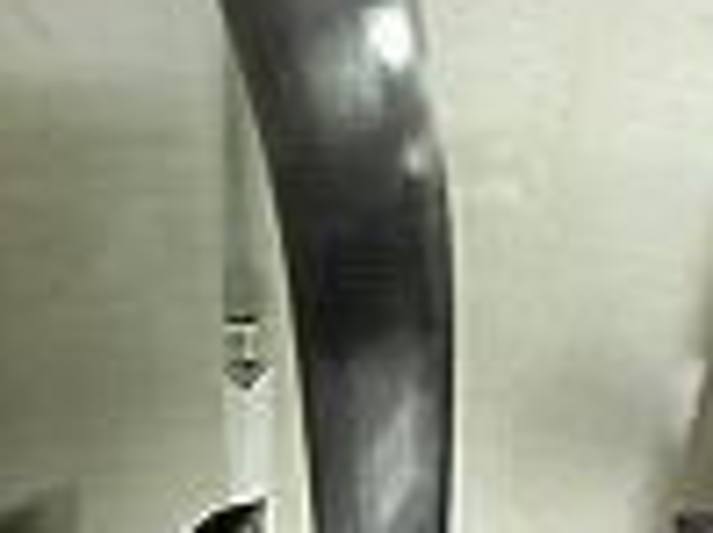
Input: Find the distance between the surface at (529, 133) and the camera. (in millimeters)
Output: About 731 millimeters.
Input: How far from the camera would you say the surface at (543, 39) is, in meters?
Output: About 0.686 meters from the camera.
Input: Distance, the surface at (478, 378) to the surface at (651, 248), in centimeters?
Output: About 28.7 centimeters apart.
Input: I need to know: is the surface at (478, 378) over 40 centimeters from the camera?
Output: Yes
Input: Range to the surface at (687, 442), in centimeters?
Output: Depth: 81.3 centimeters.
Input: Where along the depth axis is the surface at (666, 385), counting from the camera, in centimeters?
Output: Maybe 79.1 centimeters.
